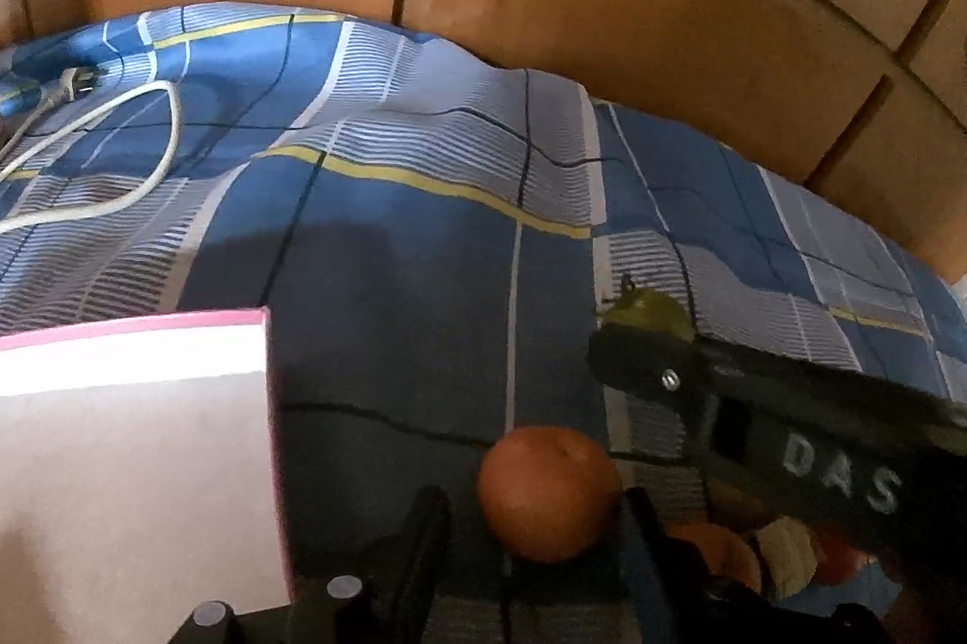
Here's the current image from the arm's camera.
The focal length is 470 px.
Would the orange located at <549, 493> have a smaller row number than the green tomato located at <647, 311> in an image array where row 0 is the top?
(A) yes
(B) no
B
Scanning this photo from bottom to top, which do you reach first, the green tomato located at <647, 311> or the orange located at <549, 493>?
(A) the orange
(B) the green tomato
A
